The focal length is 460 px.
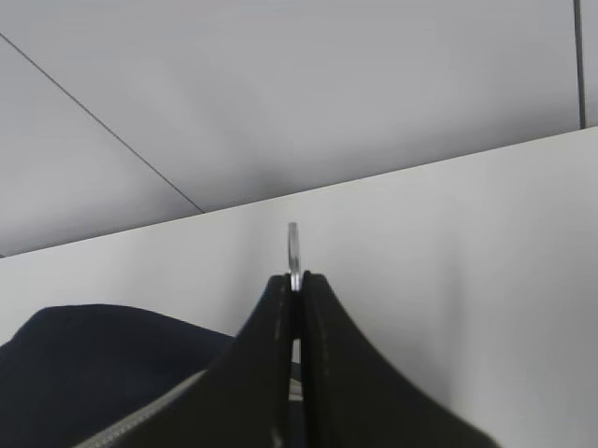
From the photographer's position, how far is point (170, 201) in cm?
59.6

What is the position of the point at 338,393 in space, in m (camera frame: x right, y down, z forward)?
(0.006, 0.028, 0.068)

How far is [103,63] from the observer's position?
0.42 metres

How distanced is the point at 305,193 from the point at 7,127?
0.33m

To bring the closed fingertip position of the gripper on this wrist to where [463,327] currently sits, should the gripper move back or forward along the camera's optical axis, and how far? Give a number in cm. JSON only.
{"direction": "forward", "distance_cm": 18.5}

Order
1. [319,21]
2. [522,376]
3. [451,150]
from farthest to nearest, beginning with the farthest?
[451,150], [319,21], [522,376]

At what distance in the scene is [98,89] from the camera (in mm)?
450

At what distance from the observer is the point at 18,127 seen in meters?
0.50

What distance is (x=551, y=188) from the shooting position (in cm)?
33.3

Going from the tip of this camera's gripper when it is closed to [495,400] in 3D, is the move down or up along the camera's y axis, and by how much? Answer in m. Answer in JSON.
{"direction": "down", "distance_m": 0.089}

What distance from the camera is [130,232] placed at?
551 millimetres

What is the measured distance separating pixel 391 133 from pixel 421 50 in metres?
0.10

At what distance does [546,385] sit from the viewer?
263mm

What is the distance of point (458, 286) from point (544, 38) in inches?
8.29

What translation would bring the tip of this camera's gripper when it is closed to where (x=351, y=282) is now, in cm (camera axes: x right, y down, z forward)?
(4.3, 3.7, 25.9)

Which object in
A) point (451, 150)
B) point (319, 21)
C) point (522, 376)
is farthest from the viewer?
point (451, 150)

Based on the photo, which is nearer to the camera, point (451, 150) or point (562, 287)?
point (562, 287)

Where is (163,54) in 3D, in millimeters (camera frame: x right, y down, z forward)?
(-122, -136, 411)

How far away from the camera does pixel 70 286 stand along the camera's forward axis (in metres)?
0.54

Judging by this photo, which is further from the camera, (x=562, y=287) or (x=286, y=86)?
(x=286, y=86)

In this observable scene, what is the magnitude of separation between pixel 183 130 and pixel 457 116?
0.28 metres

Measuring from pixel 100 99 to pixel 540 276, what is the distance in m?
0.42

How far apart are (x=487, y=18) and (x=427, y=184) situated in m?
0.14

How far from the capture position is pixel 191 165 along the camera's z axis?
1.751 feet

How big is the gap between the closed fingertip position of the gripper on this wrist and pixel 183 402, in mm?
57

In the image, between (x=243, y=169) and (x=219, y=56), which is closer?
(x=219, y=56)

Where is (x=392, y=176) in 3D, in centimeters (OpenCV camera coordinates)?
(8.5, -2.8, 42.8)
